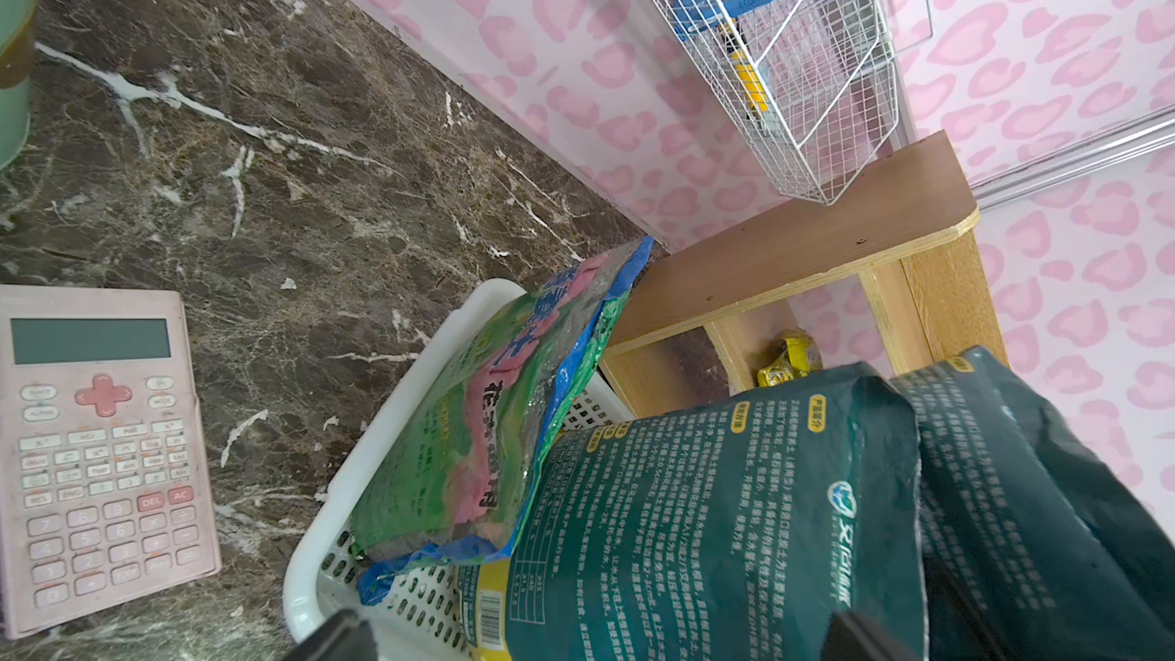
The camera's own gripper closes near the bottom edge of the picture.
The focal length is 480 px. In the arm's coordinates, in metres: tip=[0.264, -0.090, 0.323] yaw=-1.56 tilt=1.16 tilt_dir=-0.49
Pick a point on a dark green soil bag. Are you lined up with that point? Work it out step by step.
Dark green soil bag: at (721, 522)
Spot straight below the gripper: (201, 624)
Error right in the image ≈ 0.139 m
Error up in the image ≈ 0.041 m
Image right, in the arm's axes = (cos(yaw), sin(yaw)) = (cos(-1.56), sin(-1.56)) = (0.011, -1.000)
Image up, in the arm's axes = (-sin(yaw), cos(yaw)) = (1.000, 0.011)
Move = error right · image right + error up · image up = 0.139 · (0.011, -1.000) + 0.041 · (1.000, 0.011) = (0.043, -0.139) m
Goal = tip + move = (0.264, -0.090) + (0.043, -0.139) = (0.307, -0.229) m
Length of the move = √(0.043² + (-0.139)²) = 0.145 m
Lined up (within 0.02 m)? 0.145 ≥ 0.02, so no
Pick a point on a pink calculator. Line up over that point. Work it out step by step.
Pink calculator: at (93, 410)
Spot straight below the gripper: (201, 624)
Error right in the image ≈ -0.082 m
Error up in the image ≈ 0.096 m
Image right, in the arm's axes = (cos(yaw), sin(yaw)) = (cos(-1.56), sin(-1.56)) = (0.011, -1.000)
Image up, in the arm's axes = (-sin(yaw), cos(yaw)) = (1.000, 0.011)
Move = error right · image right + error up · image up = -0.082 · (0.011, -1.000) + 0.096 · (1.000, 0.011) = (0.095, 0.083) m
Goal = tip + move = (0.264, -0.090) + (0.095, 0.083) = (0.359, -0.007) m
Length of the move = √(0.095² + 0.083²) = 0.126 m
Lined up already (within 0.02 m)? 0.126 ≥ 0.02, so no
